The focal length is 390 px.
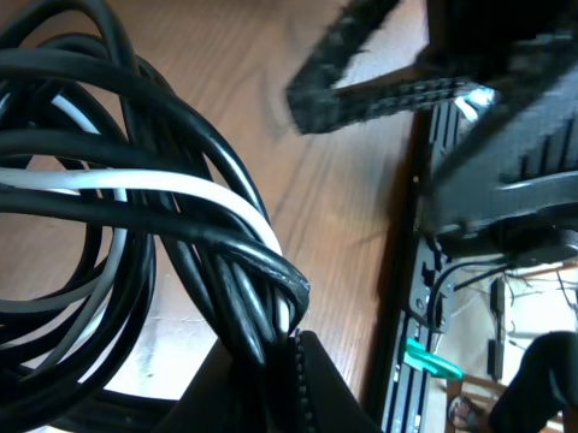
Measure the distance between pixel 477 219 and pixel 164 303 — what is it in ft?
0.64

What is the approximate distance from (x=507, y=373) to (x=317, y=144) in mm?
2521

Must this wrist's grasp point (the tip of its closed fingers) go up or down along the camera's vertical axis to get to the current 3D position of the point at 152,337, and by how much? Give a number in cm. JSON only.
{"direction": "down", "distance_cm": 3.7}

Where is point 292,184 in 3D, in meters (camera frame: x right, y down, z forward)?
(0.002, -0.026, 0.324)

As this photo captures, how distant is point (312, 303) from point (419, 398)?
14.1 centimetres

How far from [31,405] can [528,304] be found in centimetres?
306.9

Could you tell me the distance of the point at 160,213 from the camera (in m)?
0.07

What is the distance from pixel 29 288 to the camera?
187 millimetres

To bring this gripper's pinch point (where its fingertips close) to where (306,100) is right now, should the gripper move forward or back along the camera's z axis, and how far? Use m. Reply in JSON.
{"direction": "forward", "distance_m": 0.018}

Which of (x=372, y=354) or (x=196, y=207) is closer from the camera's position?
(x=196, y=207)

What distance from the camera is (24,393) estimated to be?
0.311ft

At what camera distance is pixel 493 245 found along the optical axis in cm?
34.4

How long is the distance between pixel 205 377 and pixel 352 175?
12.85 inches

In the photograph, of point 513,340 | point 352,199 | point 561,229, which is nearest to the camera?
point 561,229

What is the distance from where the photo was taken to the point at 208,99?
0.931ft

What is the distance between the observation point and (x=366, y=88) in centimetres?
12.7

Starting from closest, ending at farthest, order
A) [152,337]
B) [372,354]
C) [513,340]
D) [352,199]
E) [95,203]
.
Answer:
[95,203] < [152,337] < [372,354] < [352,199] < [513,340]

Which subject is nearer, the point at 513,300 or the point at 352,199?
the point at 352,199

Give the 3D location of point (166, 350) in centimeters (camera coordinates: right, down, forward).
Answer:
(-7.3, 7.9, 22.7)

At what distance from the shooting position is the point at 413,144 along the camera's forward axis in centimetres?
47.2

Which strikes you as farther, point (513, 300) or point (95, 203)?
point (513, 300)

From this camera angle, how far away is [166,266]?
0.24 metres

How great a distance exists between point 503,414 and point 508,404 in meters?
0.04

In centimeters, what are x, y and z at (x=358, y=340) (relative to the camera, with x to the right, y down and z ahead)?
(5.9, 10.8, 34.1)

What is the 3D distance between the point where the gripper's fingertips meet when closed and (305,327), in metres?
0.21

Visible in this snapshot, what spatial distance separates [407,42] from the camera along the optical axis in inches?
20.20

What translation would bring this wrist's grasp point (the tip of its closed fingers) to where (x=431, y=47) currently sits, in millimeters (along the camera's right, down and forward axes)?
(55, -92, 42)
